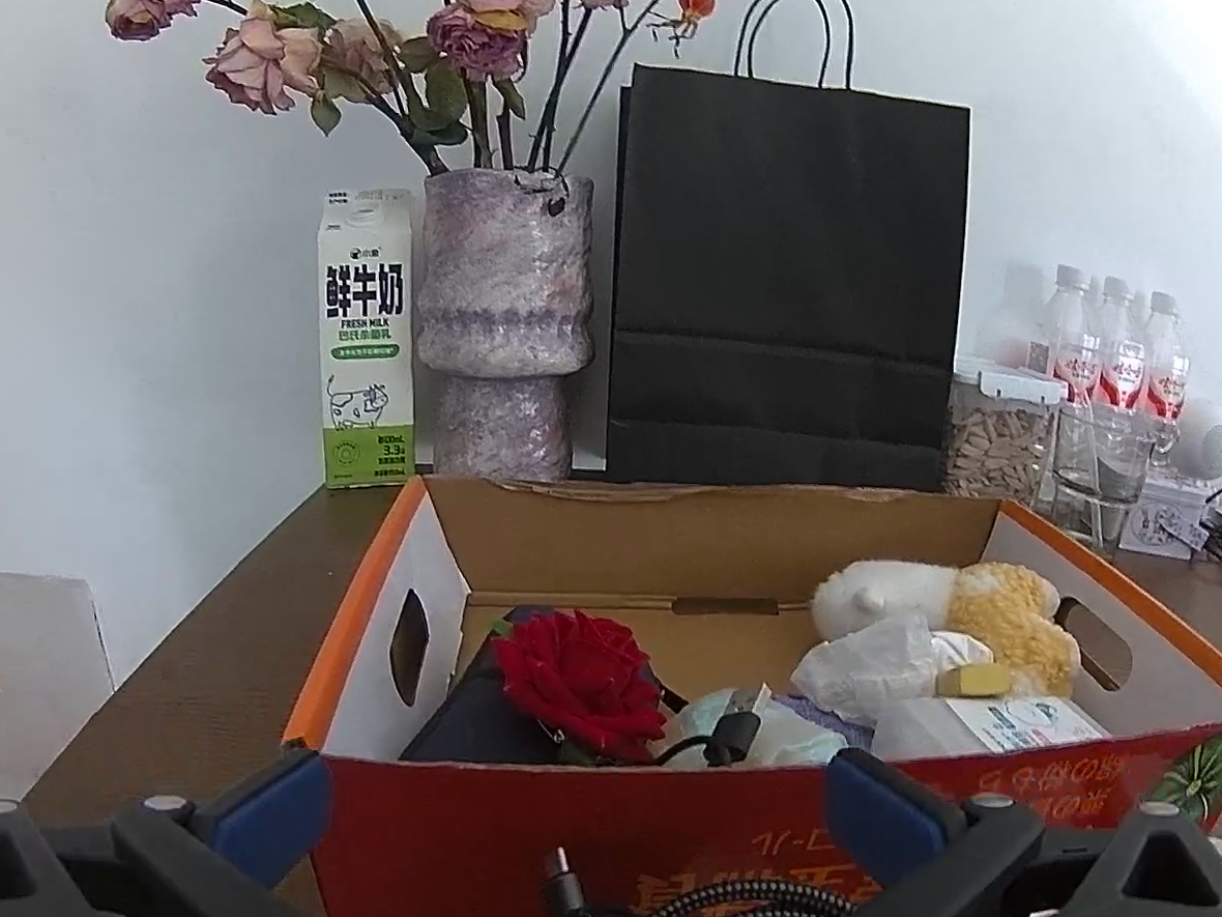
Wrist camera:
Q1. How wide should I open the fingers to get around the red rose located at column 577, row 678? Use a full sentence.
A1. The span of the red rose located at column 577, row 678 from edge to edge is 55 mm.

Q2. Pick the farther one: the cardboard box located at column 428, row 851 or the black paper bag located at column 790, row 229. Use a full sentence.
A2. Of the cardboard box located at column 428, row 851 and the black paper bag located at column 790, row 229, the one with the larger depth is the black paper bag.

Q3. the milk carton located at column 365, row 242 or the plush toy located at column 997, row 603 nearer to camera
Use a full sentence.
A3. Depth-wise, of the milk carton located at column 365, row 242 and the plush toy located at column 997, row 603, the nearer is the plush toy.

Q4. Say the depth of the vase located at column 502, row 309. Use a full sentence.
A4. The vase located at column 502, row 309 has a depth from the camera of 504 mm.

